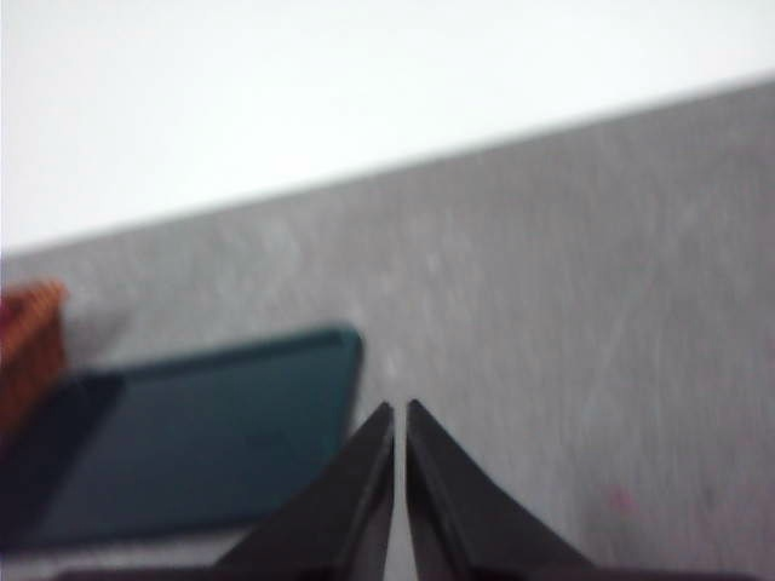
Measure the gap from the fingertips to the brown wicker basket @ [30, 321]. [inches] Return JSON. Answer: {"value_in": 16.9}
